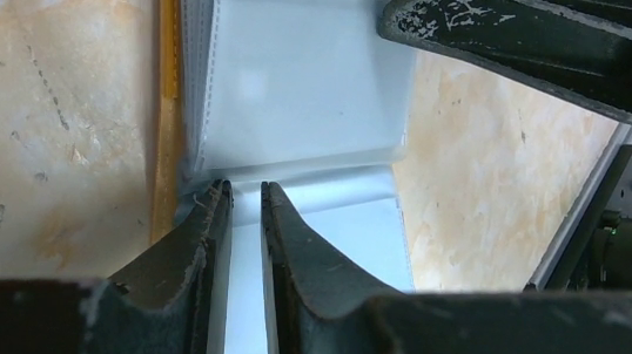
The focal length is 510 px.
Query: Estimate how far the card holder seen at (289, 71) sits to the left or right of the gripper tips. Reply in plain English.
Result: Estimate: 1.3 cm right.
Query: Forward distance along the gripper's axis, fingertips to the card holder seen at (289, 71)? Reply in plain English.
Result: 2.6 cm along the approach axis.
